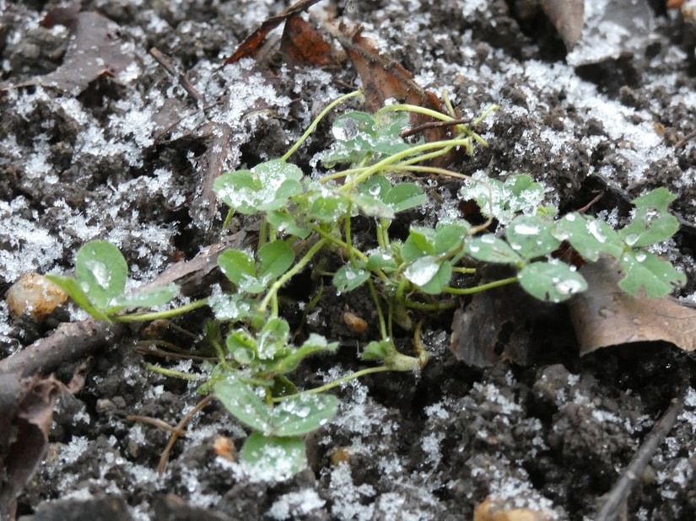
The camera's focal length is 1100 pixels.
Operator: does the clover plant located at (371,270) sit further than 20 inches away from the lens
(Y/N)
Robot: N
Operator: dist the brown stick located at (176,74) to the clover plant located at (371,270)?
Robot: Looks like 3.1 inches.
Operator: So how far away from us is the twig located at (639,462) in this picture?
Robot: 7.1 inches, roughly.
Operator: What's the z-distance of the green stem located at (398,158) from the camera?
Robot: Approximately 8.0 inches.
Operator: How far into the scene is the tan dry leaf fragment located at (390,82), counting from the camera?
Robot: About 9.1 inches from the camera.
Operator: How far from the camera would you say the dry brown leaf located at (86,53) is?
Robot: Roughly 9.9 inches from the viewpoint.
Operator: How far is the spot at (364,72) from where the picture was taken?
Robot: It's roughly 9.3 inches from the lens.
